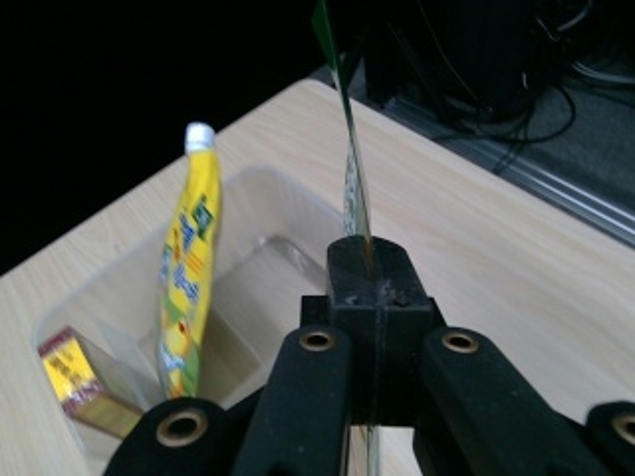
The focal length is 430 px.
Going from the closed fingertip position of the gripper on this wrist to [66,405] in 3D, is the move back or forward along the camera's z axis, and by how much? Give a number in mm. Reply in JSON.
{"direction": "forward", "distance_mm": 135}

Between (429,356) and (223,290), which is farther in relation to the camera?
(223,290)

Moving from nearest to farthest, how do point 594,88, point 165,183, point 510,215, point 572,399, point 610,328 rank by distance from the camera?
point 572,399
point 610,328
point 510,215
point 165,183
point 594,88

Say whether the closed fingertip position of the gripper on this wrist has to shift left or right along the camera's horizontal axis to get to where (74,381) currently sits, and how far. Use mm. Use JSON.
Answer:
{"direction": "left", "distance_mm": 154}

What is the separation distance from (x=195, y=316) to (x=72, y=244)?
0.29 metres

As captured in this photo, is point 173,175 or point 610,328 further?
point 173,175

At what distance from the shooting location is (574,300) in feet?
1.20

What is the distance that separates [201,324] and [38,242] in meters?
0.76

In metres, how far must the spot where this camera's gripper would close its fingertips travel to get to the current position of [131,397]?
0.25

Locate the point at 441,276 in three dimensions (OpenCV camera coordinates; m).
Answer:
(0.115, 0.036, 0.400)

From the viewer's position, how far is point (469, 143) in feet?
4.76

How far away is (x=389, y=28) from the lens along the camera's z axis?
1.35m

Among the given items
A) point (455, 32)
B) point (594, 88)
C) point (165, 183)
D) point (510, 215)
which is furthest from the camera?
point (594, 88)

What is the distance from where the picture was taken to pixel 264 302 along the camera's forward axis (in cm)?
41.4

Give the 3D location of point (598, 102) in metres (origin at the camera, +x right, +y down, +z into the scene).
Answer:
(0.967, -0.469, 1.473)

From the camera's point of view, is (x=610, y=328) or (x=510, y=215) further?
(x=510, y=215)

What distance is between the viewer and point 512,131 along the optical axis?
145.3cm

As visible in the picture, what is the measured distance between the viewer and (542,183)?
4.296 ft

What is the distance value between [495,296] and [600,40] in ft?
5.19

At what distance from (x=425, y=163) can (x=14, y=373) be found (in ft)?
1.55

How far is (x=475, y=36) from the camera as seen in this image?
4.145ft

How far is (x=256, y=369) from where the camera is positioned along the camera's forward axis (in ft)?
1.23

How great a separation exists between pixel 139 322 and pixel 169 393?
10.7 centimetres

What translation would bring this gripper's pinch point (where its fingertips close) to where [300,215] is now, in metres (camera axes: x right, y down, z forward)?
(-0.025, -0.028, 0.292)

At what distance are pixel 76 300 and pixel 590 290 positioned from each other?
0.43 meters

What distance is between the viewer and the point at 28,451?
36.5 centimetres

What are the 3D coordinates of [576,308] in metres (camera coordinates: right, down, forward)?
(0.218, 0.060, 0.361)
